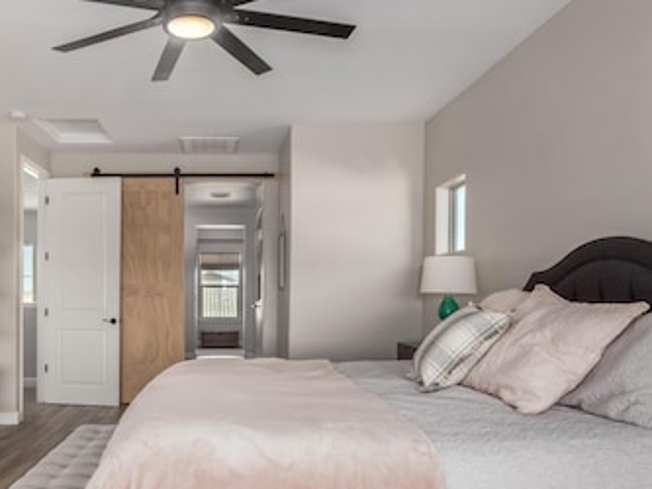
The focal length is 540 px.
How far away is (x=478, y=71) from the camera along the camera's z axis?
3847 mm

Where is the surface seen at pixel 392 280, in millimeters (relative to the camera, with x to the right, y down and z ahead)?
(518, 322, 4772)

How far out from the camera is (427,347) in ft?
8.13

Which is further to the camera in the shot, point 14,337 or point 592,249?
point 14,337

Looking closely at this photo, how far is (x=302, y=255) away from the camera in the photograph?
4652 mm

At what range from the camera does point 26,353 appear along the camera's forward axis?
5.90 metres

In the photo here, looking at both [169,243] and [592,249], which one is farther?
[169,243]

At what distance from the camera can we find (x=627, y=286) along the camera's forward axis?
2385 mm

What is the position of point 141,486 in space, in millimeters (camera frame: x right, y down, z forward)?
(-463, 608, 1250)

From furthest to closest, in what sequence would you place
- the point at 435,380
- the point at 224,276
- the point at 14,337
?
the point at 224,276, the point at 14,337, the point at 435,380

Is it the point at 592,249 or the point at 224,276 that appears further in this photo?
the point at 224,276

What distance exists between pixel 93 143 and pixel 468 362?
423 centimetres

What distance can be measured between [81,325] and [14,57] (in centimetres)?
273

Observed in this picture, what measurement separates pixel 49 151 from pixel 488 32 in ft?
13.4

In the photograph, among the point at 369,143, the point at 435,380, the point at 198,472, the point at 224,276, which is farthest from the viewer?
the point at 224,276

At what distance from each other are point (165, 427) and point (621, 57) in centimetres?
245

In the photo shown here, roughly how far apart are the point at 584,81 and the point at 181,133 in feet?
10.3

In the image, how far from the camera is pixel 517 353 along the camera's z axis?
2137 mm

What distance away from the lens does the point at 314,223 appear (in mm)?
4696

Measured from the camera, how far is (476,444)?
1494mm

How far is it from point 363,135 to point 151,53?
2.14 meters

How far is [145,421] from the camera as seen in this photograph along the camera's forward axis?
4.65 feet

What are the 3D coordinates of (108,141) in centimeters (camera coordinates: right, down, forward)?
(-211, -99, 501)
